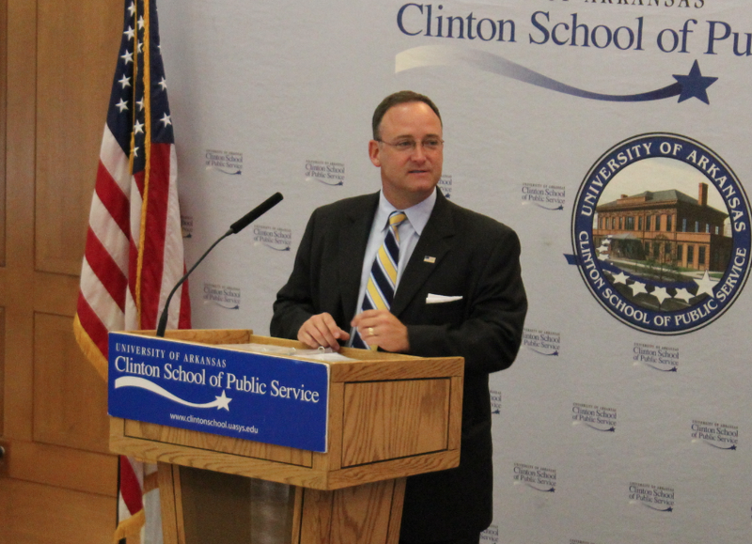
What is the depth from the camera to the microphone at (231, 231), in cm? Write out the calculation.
Edge pixels: (280, 192), (156, 335)
Actual size across the view ≈ 37.4 cm
Size in pixels = √((280 − 156)² + (335 − 192)²) = 189 px
Focal length ≈ 2490 px
Distance = focal length × actual size / size in pixels = 2490 × 37.4 / 189 = 492.7 cm
